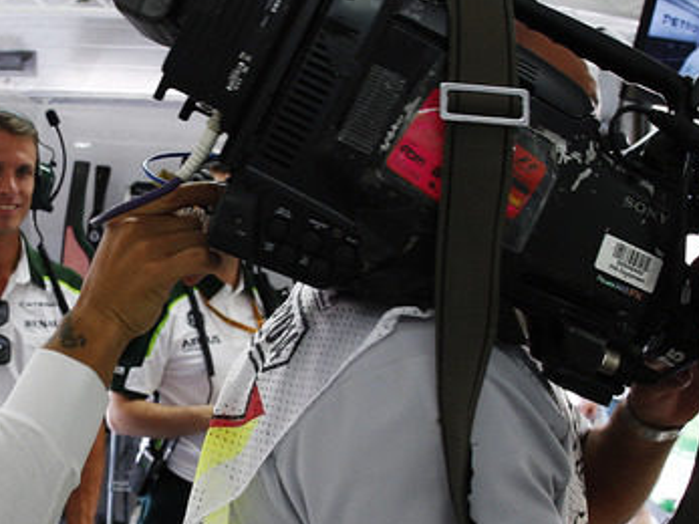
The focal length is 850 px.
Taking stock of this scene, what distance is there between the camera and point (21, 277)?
2.83 metres

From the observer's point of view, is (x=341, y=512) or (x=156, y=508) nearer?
(x=341, y=512)

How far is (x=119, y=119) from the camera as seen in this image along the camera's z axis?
216 inches

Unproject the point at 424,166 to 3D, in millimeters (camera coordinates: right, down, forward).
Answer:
(60, -81, 803)

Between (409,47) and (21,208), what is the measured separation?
2251 mm

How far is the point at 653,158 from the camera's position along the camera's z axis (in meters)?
0.94

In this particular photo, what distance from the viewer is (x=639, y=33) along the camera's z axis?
490 cm

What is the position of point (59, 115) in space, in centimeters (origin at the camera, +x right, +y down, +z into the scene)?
(-188, -92, 541)

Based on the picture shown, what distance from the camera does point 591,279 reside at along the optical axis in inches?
33.0

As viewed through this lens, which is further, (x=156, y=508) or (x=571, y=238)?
(x=156, y=508)

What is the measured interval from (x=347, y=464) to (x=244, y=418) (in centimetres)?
21

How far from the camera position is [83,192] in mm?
5399

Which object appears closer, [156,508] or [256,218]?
[256,218]

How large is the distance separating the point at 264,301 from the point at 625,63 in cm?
191

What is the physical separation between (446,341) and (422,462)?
12cm

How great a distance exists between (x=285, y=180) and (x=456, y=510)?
0.33 m

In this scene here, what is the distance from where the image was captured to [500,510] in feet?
2.59

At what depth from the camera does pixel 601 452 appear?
4.28 feet

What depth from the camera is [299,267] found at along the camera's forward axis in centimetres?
79

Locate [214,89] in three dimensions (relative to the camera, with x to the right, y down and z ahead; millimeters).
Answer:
(-132, -157, 814)

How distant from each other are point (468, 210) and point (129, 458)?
4.58 metres
